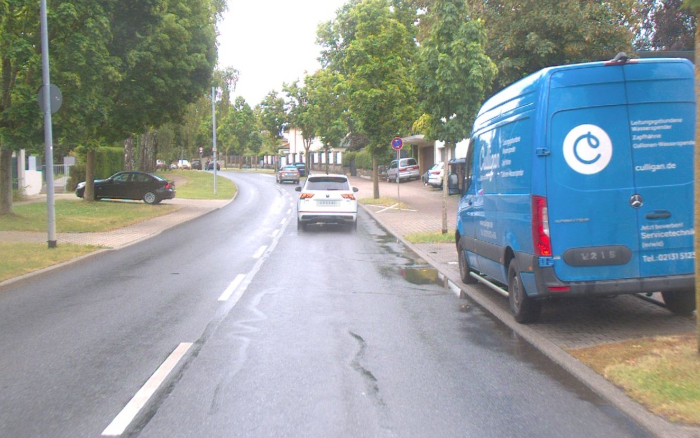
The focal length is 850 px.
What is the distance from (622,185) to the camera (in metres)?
8.32

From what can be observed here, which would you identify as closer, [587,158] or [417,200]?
[587,158]

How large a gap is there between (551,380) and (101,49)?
20.4 meters

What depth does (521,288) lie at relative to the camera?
31.0 ft

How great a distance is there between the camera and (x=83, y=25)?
986 inches

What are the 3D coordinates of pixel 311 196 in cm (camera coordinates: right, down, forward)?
(-113, -62, 2483)

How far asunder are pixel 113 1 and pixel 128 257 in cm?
987

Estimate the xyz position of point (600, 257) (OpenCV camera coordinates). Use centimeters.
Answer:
(241, 35, 828)

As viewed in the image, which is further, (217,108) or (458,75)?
(217,108)

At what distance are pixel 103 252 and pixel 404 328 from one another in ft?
33.1

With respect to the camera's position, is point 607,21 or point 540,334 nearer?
point 540,334

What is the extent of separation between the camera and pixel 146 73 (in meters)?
32.1

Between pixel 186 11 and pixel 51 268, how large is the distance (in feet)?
66.0

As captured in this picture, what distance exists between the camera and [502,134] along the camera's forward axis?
1021cm

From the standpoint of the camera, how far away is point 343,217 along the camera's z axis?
976 inches

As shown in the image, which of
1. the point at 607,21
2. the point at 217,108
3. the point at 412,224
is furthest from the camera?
the point at 217,108

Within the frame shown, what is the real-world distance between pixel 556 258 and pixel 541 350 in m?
0.90

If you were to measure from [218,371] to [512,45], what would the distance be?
26.2m

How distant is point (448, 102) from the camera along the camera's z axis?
71.5ft

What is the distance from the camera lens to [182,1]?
33.0 m

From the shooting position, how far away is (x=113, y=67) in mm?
24273

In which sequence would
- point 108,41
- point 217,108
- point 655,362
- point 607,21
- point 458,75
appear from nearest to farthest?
point 655,362 → point 458,75 → point 108,41 → point 607,21 → point 217,108

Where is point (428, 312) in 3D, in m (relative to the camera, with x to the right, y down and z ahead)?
(0.95, 1.08, 10.37)
